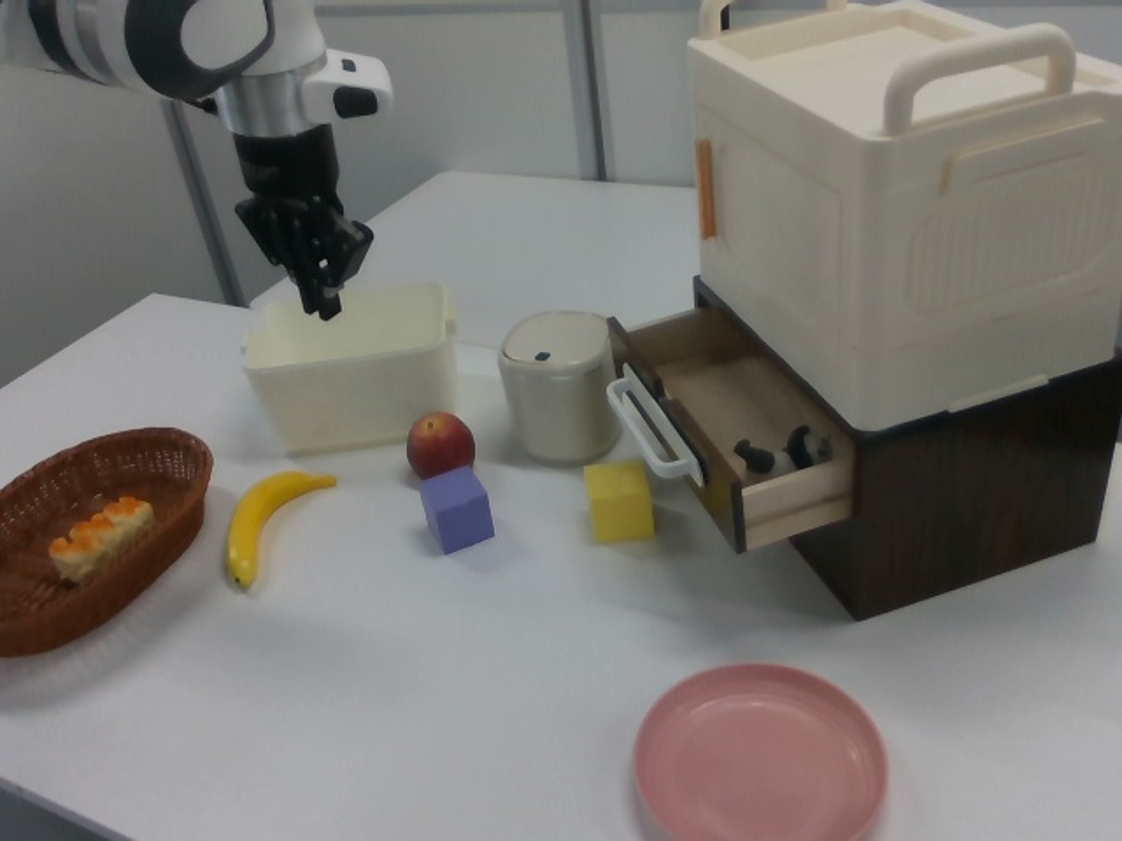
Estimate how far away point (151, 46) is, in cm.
65.4
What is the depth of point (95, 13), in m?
0.653
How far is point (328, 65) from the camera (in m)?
0.787
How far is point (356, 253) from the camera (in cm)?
86.6
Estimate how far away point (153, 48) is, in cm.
65.5
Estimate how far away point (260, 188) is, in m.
0.820
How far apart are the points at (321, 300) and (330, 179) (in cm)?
11.5
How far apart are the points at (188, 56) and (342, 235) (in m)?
0.209
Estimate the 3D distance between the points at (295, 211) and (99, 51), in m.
0.212
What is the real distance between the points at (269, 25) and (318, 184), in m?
0.141
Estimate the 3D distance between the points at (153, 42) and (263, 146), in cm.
15.1
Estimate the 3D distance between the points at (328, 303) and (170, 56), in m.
0.282
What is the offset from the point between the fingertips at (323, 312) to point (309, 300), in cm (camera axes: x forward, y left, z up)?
-0.8, 1.0, 1.0
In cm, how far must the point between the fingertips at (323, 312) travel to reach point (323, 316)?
1.7
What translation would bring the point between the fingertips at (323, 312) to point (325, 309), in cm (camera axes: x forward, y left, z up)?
-2.1, -0.6, 0.1
